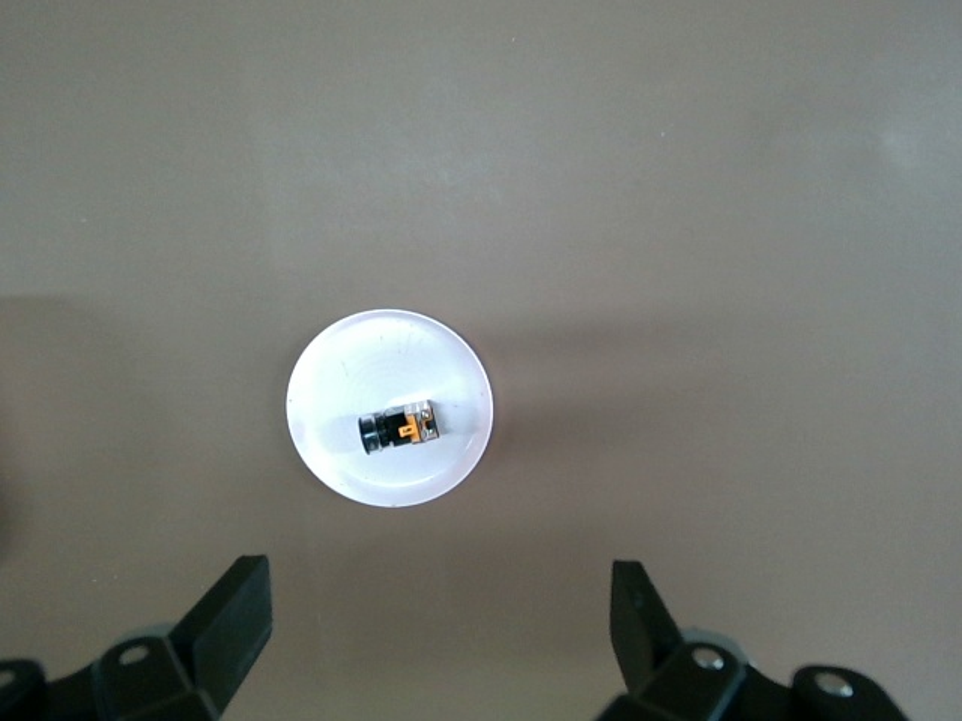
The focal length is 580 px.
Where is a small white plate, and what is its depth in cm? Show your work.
Location: (376, 361)
Opposite edges: (287, 407), (492, 407)
Size in pixels = 492 - 287 = 205 px
Real size ≈ 18.5 cm
Depth = focal length · real size / size in pixels = 580 · 18.5 / 205 = 52.3 cm
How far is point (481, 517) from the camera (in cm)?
56.6
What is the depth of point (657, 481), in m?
0.564
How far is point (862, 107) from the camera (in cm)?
50.4
